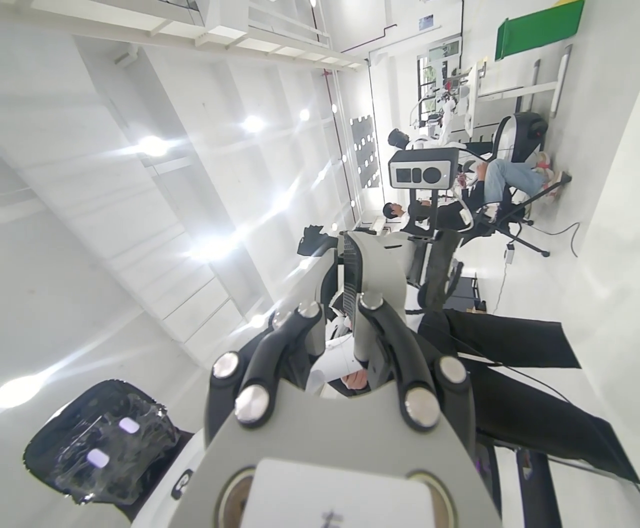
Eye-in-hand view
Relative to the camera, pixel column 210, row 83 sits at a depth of 2.93 m.
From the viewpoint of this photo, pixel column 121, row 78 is 2.34 m away.
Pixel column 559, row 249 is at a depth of 1.78 m.
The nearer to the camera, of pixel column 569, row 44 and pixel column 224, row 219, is pixel column 569, row 44.
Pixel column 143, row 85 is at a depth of 2.52 m.
